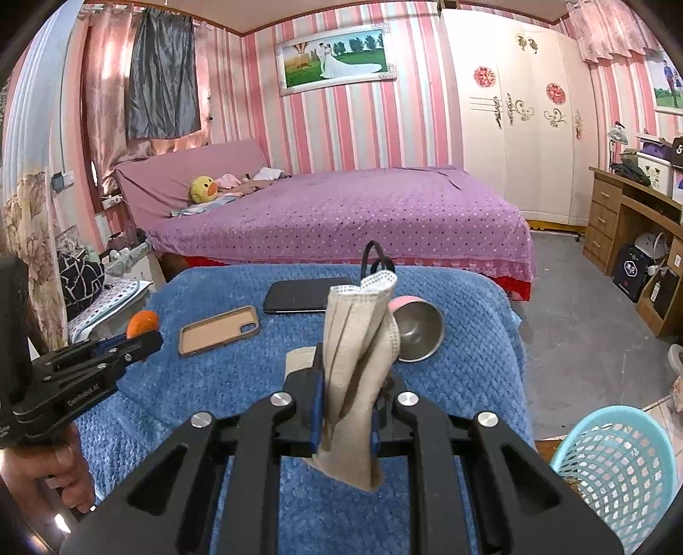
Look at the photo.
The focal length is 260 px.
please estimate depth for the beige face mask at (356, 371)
9.2 cm

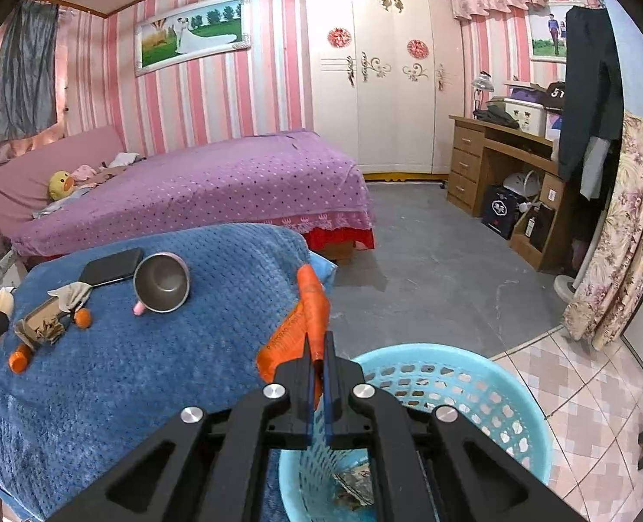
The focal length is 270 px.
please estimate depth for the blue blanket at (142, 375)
22.9 cm

